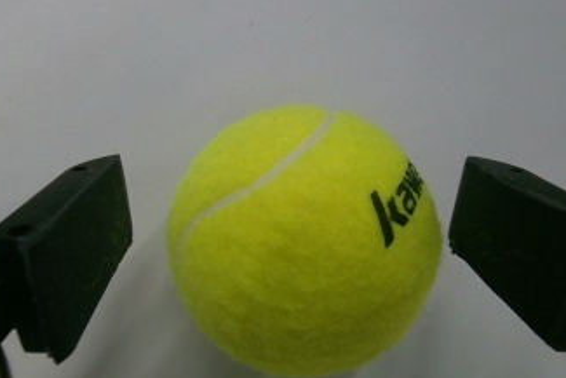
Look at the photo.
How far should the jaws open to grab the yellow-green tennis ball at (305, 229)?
Roughly 5.8 cm
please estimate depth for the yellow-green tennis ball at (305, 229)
Roughly 6.7 cm
